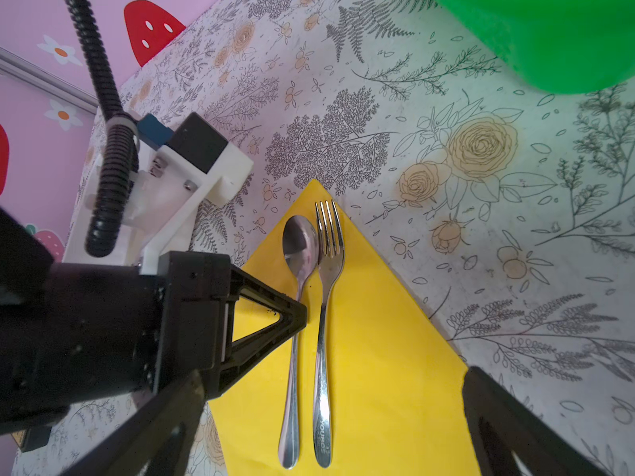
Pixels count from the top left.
Input: Point <205, 457> or point <614, 342>, which one's closer?
Output: point <614, 342>
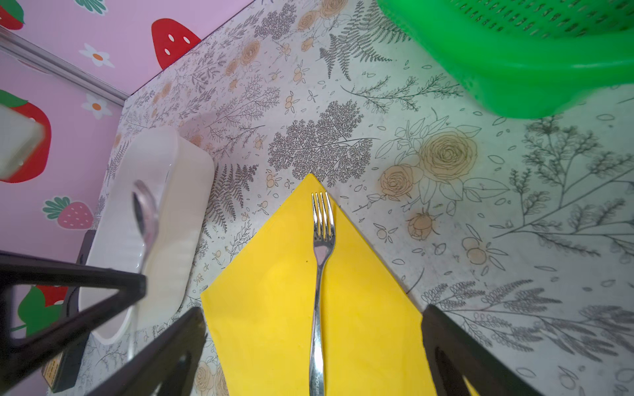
Input: Point <318, 233> or point <324, 100>, which one's closer?
Output: point <318, 233>
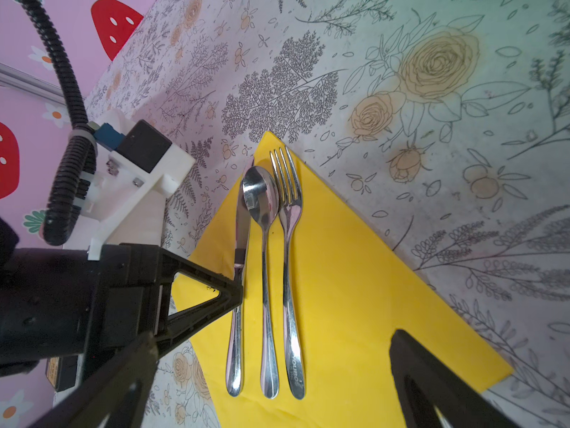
Input: Point <463, 96> or point <132, 112>, which one's closer?
Output: point <463, 96>
